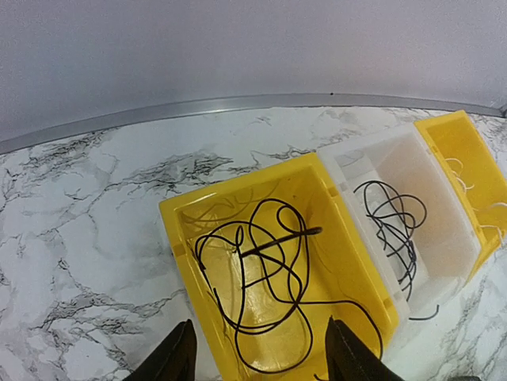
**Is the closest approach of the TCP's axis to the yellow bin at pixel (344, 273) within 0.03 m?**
nope

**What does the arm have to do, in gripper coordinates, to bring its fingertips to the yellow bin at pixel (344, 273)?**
0.064 m to the right; 0.046 m down; 0.087 m forward

